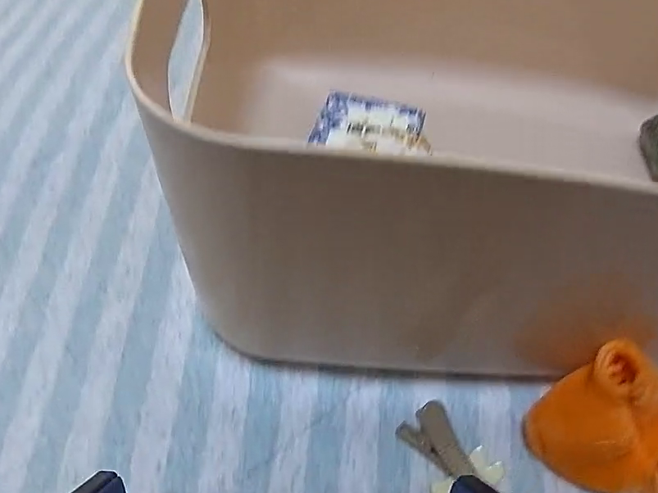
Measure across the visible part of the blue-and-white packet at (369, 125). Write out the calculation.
Actual span: about 4.8 cm
Opposite edges: (318, 116), (423, 136)
Span in pixels = sqrt((423 - 318)^2 + (136 - 116)^2) = 107 px
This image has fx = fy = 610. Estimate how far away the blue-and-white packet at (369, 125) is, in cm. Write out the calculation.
Depth = focal length * actual span / span in pixels = 610 * 4.8 / 107 = 27.4 cm
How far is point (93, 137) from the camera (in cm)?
27.7
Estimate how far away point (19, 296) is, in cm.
23.3
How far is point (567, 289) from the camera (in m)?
0.157
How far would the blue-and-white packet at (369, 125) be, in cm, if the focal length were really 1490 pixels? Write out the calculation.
Depth = focal length * actual span / span in pixels = 1490 * 4.8 / 107 = 66.8 cm
